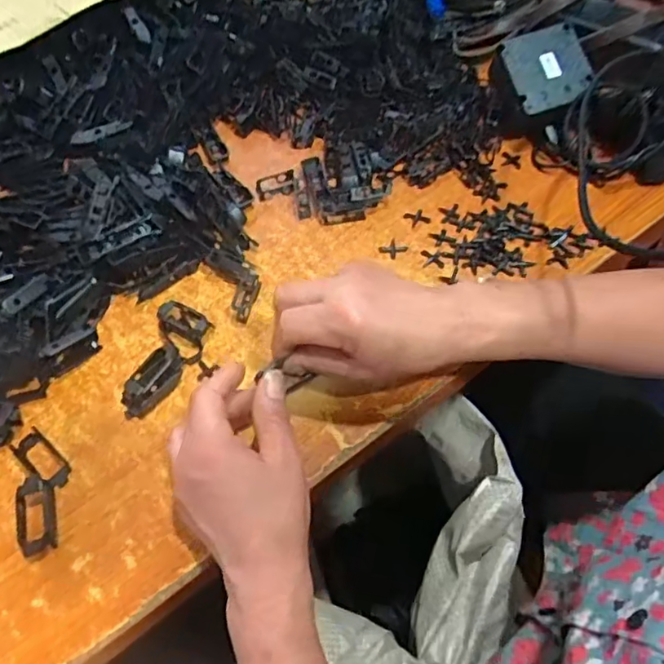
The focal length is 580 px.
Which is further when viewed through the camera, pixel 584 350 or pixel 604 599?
pixel 584 350

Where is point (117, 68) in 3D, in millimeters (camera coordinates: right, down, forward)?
(-227, -279, 615)

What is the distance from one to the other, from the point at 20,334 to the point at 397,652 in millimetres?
383

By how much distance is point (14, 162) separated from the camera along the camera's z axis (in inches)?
23.03

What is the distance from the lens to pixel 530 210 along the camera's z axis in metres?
0.515

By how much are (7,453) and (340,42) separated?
493 mm

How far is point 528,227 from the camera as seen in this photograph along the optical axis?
505 mm

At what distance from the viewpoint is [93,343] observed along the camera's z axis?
1.548 feet

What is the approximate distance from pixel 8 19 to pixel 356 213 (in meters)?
0.406

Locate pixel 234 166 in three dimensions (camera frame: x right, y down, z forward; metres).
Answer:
(-0.098, -0.167, 0.588)

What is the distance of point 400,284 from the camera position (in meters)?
0.376

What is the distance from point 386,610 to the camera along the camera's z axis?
0.733m

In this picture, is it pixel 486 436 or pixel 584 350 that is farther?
pixel 486 436

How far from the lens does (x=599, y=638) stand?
31.0 centimetres

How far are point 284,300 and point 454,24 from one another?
0.438m

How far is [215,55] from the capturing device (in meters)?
0.631

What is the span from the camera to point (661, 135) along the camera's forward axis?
0.504 m

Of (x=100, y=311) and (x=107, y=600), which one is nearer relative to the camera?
(x=107, y=600)

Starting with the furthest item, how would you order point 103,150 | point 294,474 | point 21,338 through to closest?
point 103,150 > point 21,338 > point 294,474

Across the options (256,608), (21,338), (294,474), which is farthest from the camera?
(21,338)

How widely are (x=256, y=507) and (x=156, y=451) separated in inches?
5.03

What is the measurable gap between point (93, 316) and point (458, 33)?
0.486m

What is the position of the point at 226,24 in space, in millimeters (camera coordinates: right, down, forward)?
(-119, -348, 658)
